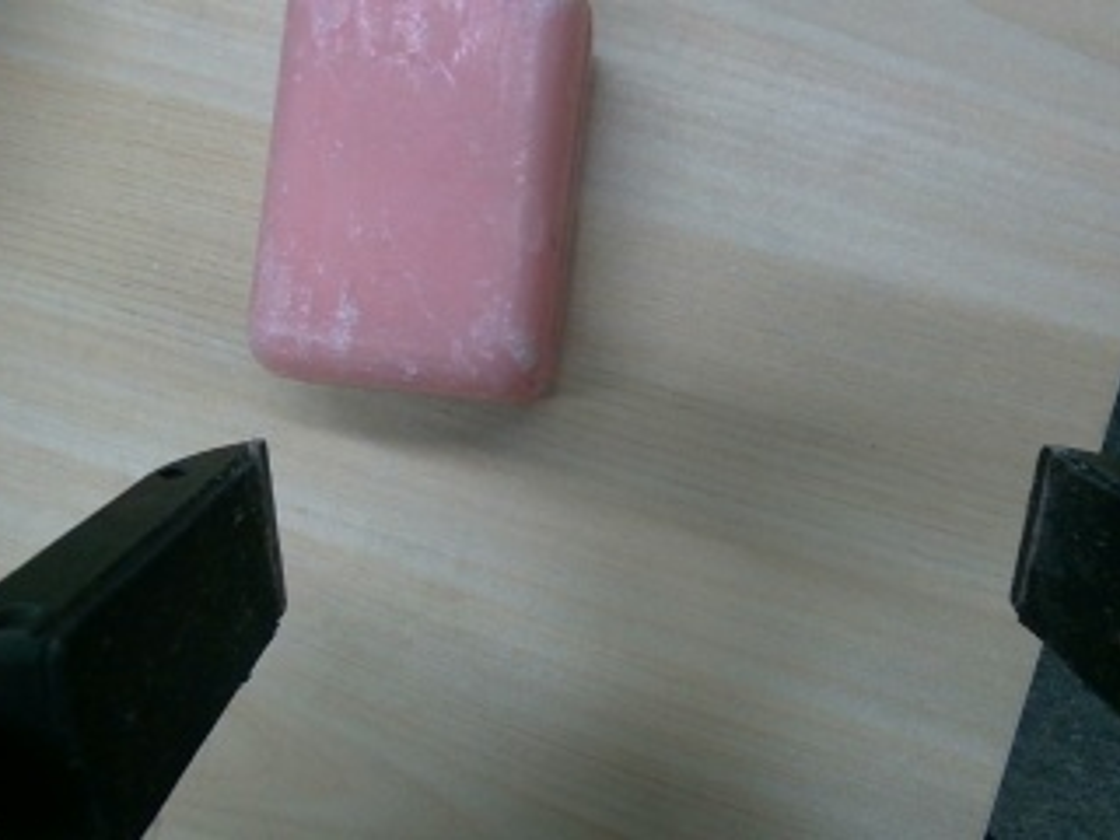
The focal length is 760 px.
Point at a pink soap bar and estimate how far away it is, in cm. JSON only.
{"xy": [418, 218], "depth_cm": 12.7}
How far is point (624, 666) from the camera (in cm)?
15.2
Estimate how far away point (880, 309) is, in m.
0.147
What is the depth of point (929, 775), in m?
0.145
